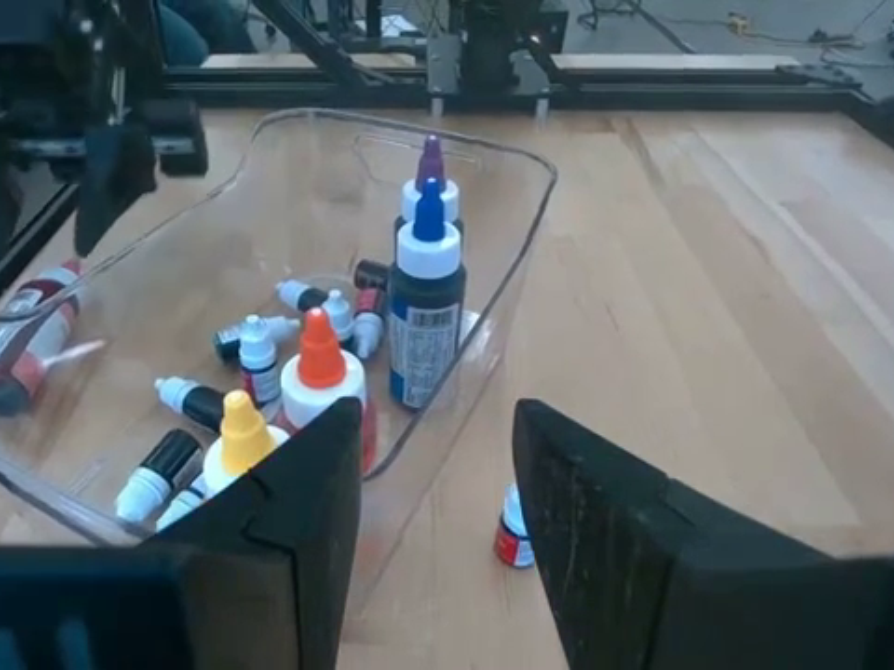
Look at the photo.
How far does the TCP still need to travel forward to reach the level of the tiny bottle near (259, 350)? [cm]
18.9 cm
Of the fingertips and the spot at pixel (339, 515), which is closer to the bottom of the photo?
The spot at pixel (339, 515)
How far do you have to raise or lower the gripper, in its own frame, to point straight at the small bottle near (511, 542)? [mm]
104 mm down
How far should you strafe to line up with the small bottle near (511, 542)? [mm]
38 mm right
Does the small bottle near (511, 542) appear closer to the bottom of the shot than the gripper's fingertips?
Yes
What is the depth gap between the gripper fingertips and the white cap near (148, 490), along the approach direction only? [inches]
4.6 in
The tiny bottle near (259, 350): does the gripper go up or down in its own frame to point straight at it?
Down
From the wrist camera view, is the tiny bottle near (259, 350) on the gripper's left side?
Yes
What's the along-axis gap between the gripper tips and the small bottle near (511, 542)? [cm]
9.7 cm
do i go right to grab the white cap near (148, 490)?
No
